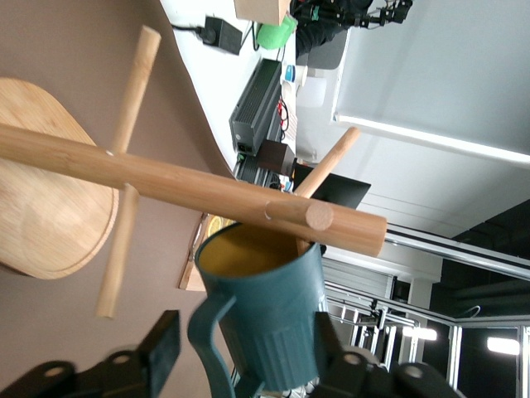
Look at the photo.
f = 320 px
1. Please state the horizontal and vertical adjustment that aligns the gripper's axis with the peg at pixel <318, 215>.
It's 3.8 cm to the right and 5.3 cm up in the gripper's frame.
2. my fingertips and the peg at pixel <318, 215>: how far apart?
6.8 cm, roughly.
